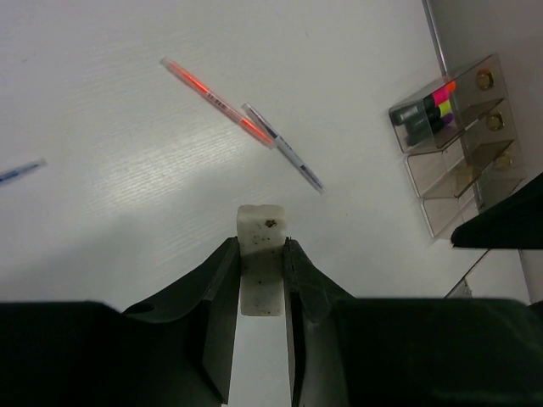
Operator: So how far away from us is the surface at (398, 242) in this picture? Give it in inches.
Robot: Its depth is about 20.6 in.
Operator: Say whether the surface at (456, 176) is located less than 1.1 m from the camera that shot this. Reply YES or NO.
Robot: YES
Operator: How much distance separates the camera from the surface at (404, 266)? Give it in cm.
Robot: It's roughly 53.0 cm from the lens.
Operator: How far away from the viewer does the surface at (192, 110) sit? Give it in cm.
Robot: Approximately 35.2 cm.
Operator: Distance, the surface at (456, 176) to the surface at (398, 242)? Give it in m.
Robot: Somewhere around 0.167 m.
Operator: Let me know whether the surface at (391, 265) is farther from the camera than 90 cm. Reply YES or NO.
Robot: NO
